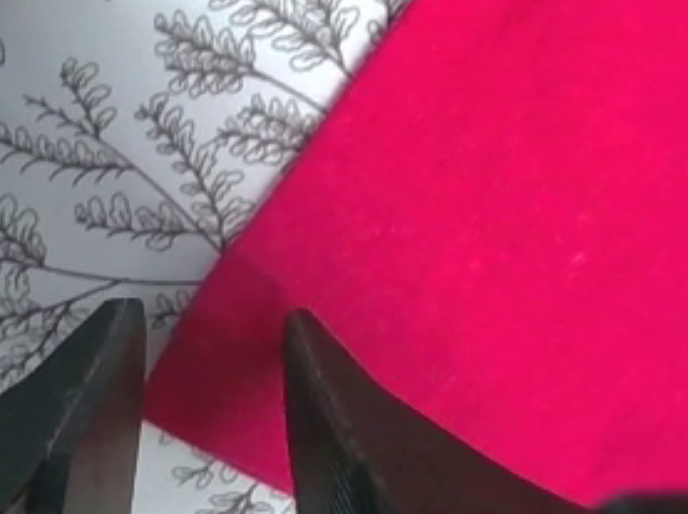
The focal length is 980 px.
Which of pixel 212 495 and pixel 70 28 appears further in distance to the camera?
pixel 212 495

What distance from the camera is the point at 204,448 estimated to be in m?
0.159

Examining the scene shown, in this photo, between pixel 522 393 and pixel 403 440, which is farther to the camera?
pixel 522 393

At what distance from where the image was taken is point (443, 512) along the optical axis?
0.074 metres

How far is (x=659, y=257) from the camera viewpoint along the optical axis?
6.56 inches

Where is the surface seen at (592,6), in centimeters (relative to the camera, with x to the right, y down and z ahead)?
(3.7, -3.8, 15.0)

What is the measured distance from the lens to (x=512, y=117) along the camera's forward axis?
152 millimetres

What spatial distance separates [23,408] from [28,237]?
0.050 metres

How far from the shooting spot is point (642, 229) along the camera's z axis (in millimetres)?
164

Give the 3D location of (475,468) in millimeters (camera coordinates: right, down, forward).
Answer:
(11, 18, 89)

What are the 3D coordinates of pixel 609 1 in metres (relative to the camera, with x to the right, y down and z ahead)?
(0.039, -0.038, 0.150)

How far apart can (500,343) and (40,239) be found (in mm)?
76

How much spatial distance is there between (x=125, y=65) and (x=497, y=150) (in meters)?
0.058

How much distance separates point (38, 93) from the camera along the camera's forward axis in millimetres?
134

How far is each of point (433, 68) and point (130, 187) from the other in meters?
0.048

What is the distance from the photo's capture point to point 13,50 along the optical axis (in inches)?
5.17

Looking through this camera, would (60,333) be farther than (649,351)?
No

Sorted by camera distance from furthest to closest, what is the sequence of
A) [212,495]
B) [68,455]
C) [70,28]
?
[212,495] → [70,28] → [68,455]

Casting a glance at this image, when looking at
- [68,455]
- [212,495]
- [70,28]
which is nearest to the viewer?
[68,455]

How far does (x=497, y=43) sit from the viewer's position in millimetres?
148

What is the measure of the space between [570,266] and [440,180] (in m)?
0.027

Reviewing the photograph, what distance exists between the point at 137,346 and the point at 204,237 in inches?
0.78

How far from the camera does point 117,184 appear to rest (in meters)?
0.142
